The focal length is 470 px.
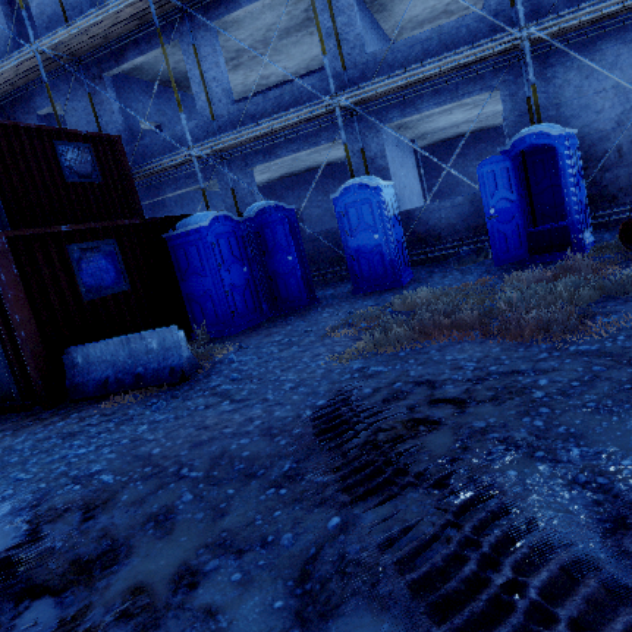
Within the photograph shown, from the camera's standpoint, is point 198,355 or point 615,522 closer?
point 615,522

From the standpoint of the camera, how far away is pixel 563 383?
3.58 meters

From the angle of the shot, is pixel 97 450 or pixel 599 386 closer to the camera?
pixel 599 386

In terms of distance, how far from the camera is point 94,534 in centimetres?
331

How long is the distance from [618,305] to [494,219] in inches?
147

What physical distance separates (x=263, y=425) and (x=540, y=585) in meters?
2.74

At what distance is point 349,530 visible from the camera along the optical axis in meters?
2.56

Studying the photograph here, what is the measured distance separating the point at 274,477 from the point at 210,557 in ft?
2.48

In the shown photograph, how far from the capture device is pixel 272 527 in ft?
9.49

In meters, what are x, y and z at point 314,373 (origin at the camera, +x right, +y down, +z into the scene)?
(-0.01, 0.65, 5.41)

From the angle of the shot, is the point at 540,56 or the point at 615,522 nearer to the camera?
the point at 615,522

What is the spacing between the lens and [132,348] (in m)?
6.71

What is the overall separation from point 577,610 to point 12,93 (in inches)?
766

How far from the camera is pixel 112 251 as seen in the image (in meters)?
8.36

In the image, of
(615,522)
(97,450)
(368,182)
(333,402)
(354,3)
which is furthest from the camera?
(354,3)

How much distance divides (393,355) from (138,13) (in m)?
12.6

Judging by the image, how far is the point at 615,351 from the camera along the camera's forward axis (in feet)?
13.0

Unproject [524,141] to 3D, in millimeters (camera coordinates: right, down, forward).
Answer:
(3716, -3115, 8212)

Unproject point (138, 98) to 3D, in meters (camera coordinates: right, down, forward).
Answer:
(-6.18, -7.58, 16.26)

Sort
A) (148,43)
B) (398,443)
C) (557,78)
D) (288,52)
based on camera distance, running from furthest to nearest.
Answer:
(288,52), (148,43), (557,78), (398,443)

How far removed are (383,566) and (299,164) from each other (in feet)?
58.2

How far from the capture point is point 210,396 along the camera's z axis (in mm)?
5530

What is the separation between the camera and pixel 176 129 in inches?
550
